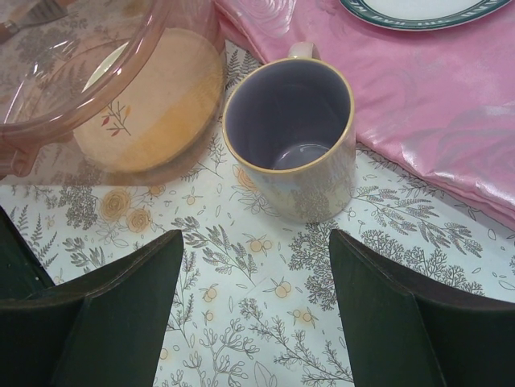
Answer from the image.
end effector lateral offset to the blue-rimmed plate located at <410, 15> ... right: 15.8 cm
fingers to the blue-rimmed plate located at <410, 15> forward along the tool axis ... 27.1 cm
